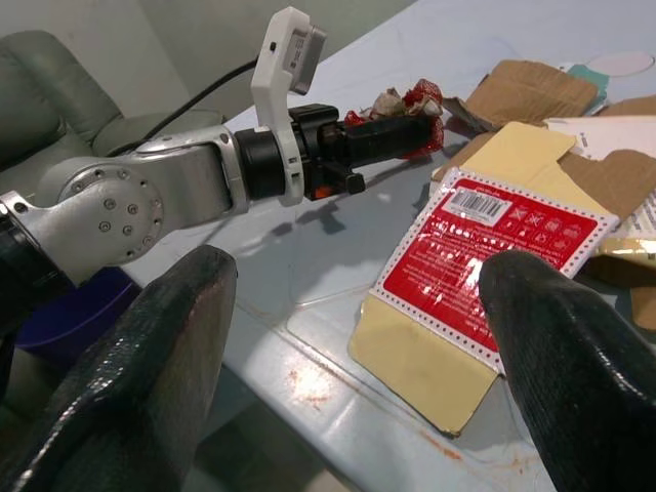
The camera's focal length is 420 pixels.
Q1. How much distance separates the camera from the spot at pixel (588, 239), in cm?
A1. Approximately 17.2 cm

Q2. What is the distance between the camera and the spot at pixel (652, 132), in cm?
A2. Approximately 21.7 cm

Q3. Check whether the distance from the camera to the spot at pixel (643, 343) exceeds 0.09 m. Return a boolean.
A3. False

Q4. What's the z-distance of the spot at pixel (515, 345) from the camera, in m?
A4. Approximately 0.084 m

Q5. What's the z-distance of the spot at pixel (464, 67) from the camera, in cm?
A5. Approximately 42.1 cm

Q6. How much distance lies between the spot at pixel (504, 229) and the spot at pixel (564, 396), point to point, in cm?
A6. Approximately 13.8 cm

